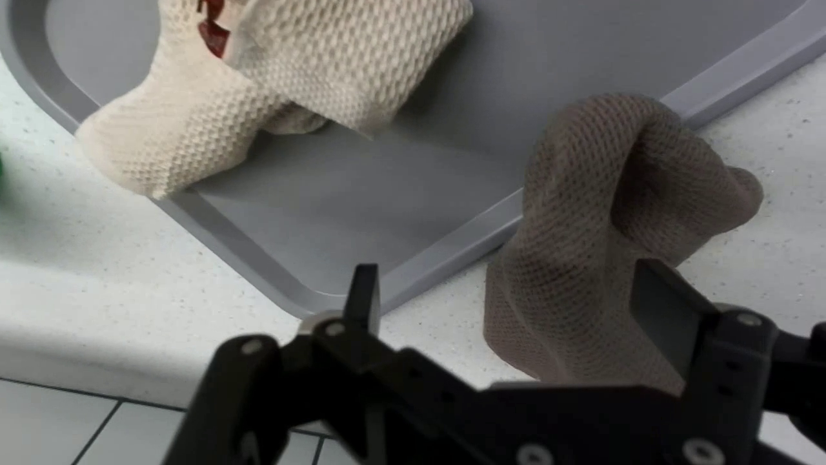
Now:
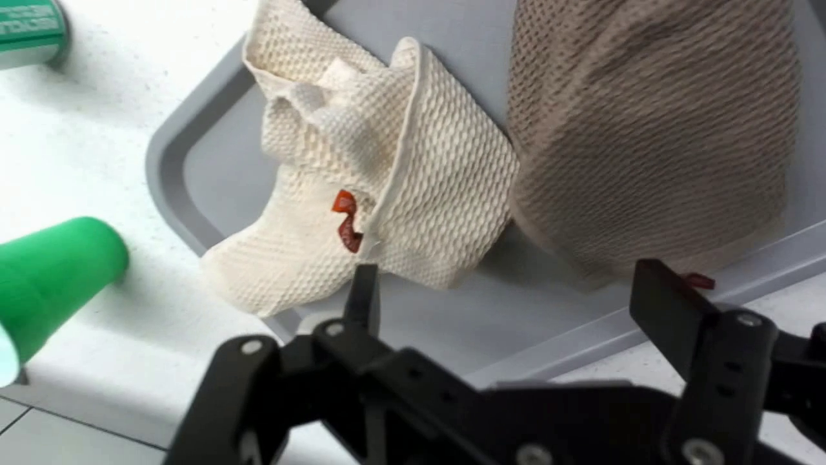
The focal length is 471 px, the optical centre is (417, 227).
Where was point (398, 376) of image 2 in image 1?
on the gripper
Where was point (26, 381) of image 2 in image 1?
out of view
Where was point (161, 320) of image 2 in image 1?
[55, 237]
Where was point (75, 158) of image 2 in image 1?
out of view
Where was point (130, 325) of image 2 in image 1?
[20, 247]
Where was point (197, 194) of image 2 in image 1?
[67, 62]
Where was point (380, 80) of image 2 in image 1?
out of view
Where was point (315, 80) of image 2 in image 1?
out of view
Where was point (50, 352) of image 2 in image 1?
out of view
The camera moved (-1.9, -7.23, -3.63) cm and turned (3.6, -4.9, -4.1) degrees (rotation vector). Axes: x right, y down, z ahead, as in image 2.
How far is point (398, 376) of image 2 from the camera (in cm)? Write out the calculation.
Match in image 1: it moves with the camera, so can't triangulate
Depth ≈ 8.9 cm
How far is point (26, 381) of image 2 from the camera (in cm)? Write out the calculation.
Match in image 1: out of view, so can't triangulate
Depth ≈ 52.3 cm
